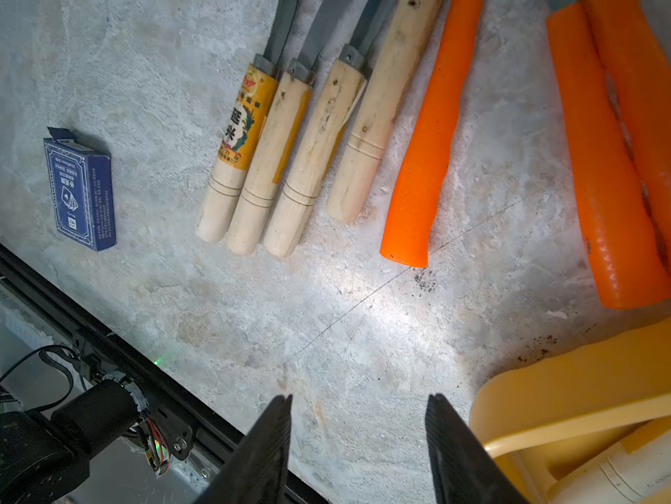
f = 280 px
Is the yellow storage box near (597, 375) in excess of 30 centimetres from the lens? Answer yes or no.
No
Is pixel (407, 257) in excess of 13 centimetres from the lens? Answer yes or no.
Yes
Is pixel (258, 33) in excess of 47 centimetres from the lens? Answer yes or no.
No
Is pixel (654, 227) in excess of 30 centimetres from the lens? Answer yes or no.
No
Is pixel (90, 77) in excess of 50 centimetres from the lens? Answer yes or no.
No
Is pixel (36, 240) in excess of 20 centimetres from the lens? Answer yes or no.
Yes
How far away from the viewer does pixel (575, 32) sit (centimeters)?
12.5 centimetres
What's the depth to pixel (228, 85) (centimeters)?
21.6 centimetres
